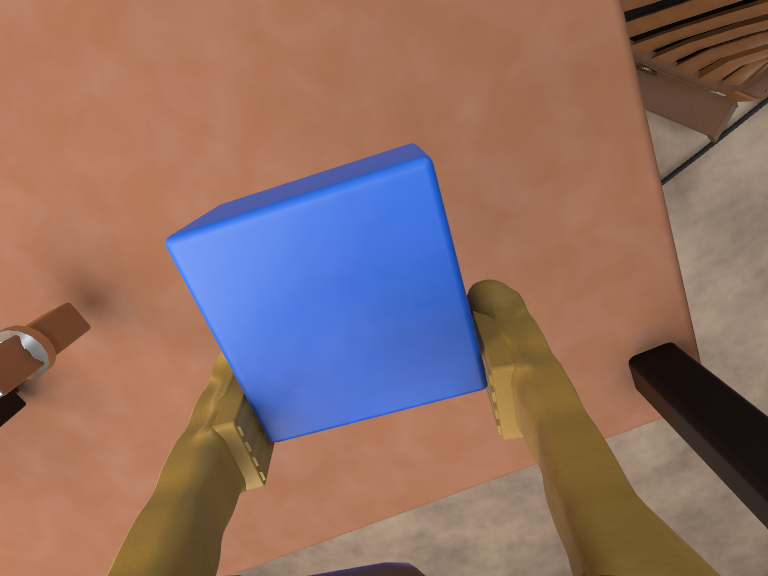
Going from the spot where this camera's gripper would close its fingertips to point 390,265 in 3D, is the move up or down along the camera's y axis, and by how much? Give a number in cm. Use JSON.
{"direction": "up", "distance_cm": 2.5}

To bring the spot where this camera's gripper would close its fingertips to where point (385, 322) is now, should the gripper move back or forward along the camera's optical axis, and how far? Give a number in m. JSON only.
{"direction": "back", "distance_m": 0.036}

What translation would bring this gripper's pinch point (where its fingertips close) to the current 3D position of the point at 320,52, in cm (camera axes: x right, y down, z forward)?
(-4.5, -20.2, 19.3)

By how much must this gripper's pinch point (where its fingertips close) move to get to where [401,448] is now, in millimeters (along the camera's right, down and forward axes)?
(24, 164, 350)

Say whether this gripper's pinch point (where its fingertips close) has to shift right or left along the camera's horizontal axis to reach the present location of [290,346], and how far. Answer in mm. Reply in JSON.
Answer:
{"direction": "left", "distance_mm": 18}

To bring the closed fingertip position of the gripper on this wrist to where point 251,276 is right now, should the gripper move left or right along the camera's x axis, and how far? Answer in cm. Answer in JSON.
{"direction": "left", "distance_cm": 2.6}

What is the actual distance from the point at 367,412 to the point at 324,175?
0.201 ft

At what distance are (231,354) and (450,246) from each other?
0.057m

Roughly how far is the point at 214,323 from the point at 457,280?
0.057 meters

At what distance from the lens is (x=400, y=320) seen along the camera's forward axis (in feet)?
0.322

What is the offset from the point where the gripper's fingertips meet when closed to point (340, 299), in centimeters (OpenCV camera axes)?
(-0.6, -1.7, -3.9)

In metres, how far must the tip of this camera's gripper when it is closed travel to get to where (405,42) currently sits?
0.285

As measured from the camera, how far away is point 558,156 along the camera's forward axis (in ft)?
1.187

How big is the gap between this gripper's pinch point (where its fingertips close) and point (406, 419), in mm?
358

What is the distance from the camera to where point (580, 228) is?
1.270ft

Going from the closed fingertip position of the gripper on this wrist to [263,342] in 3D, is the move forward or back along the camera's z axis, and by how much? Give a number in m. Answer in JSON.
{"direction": "back", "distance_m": 0.034}

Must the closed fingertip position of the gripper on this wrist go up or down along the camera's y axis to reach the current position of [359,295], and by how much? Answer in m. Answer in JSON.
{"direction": "up", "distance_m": 0.018}

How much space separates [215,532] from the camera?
89 mm

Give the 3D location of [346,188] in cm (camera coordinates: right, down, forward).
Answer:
(-0.8, -2.0, 8.6)

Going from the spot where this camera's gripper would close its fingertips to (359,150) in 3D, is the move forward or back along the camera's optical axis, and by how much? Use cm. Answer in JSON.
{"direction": "forward", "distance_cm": 22.2}
